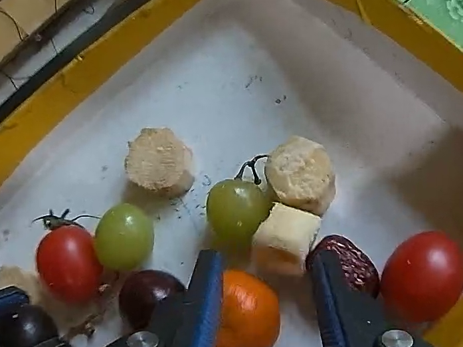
The true width of the banana chunk at <299, 171> is 1.1 inches.
From where the picture was taken, the banana chunk at <299, 171> is about 6.0 inches away.
